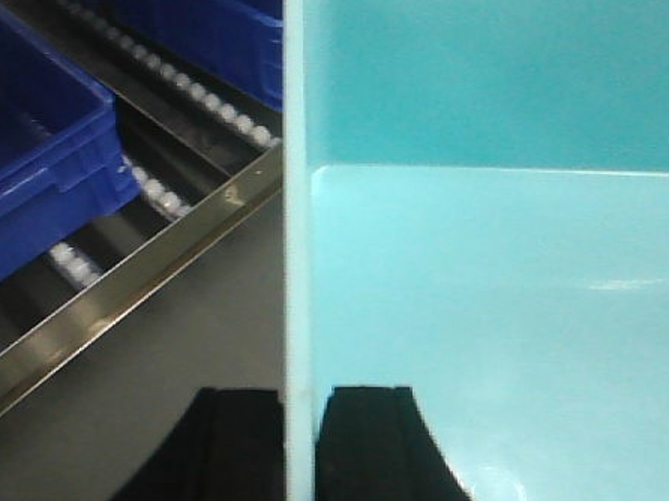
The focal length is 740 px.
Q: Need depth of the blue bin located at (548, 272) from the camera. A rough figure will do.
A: 23 cm
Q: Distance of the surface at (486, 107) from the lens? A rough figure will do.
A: 23 cm
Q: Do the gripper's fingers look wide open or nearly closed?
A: Nearly closed
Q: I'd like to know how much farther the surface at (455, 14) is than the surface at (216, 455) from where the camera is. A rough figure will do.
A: 12 cm
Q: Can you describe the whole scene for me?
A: A light turquoise container fills the right side of the view, with dark gripper fingers at the bottom on either side of its wall. At the upper left, dark blue bins sit by rows of pale rollers edged by a metal rail. A plain grey surface lies below the rail.
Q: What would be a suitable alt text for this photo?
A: Black gripper fingers on either side of a turquoise container's wall, with dark blue bins on rollers nearby.
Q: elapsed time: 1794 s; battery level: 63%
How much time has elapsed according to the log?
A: 1794 s
